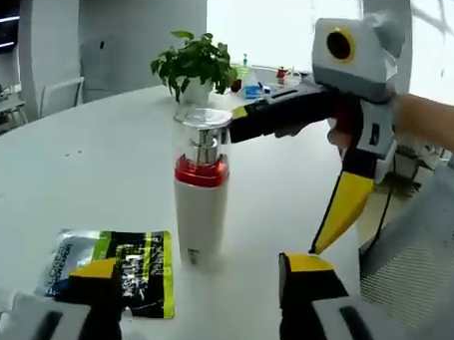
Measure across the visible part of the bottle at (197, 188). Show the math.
Actual size ≈ 4.1 cm
Edge pixels: (174, 188), (227, 190)
Apparent size = √((227 − 174)² + (190 − 188)²) = 53 px
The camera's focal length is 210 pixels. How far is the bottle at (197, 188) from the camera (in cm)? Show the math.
Distance from the camera = focal length × actual size / apparent size = 210 × 4.1 / 53 = 16.2 cm
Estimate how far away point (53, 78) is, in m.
2.040
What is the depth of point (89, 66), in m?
2.993
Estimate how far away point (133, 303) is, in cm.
16.7
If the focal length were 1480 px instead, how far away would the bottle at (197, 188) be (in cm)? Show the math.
Distance from the camera = focal length × actual size / apparent size = 1480 × 4.1 / 53 = 114.5 cm
